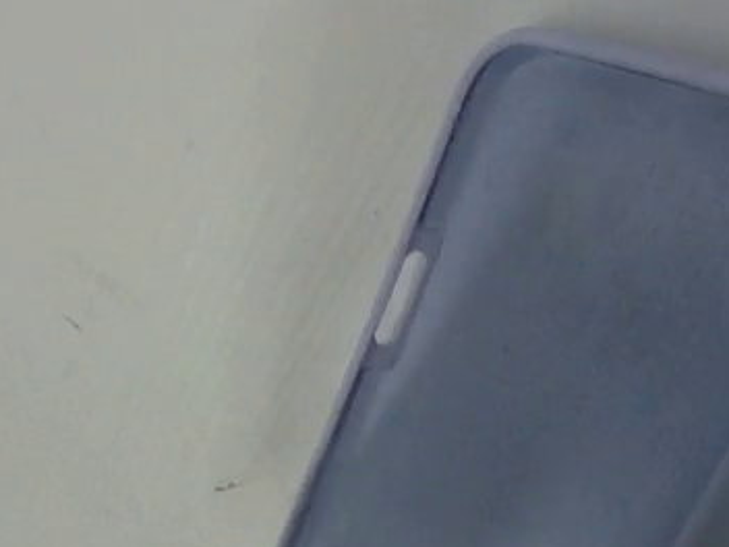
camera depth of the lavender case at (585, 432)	4.7 in
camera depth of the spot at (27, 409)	7.8 in
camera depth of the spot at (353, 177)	5.9 in
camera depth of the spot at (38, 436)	7.8 in
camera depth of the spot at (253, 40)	6.1 in
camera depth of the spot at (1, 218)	7.6 in
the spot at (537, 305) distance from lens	4.9 in
